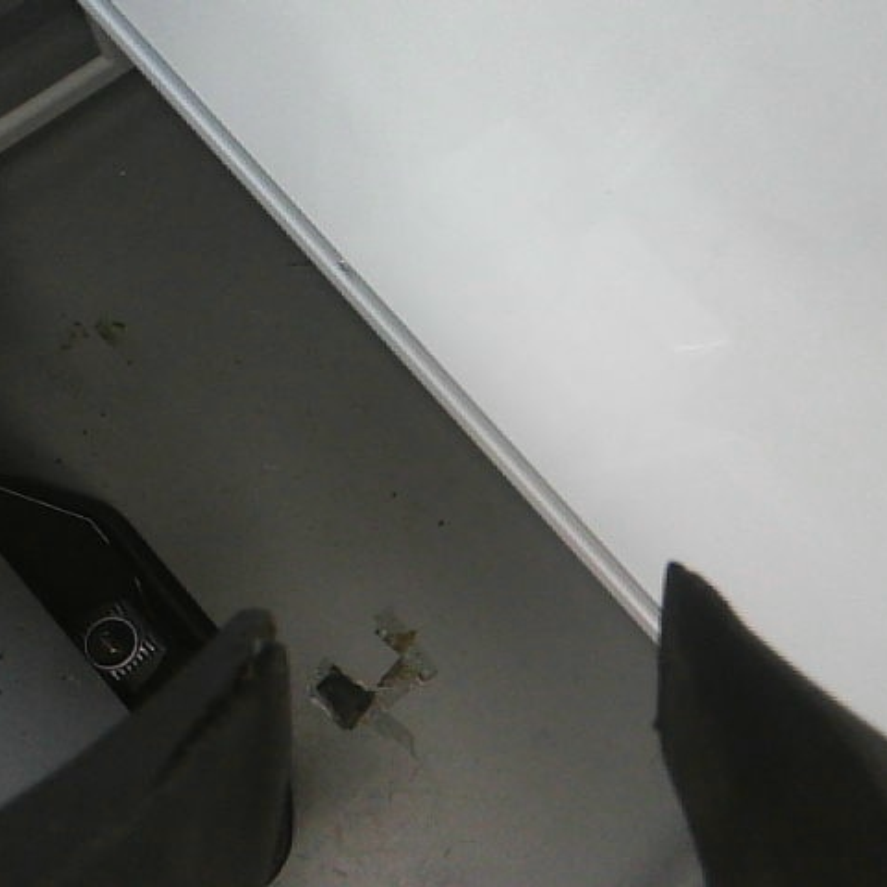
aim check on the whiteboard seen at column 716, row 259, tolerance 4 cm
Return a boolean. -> False
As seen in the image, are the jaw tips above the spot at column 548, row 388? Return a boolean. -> False.
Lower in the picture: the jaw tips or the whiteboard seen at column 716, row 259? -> The jaw tips.
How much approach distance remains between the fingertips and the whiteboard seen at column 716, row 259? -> Approximately 9.9 in.
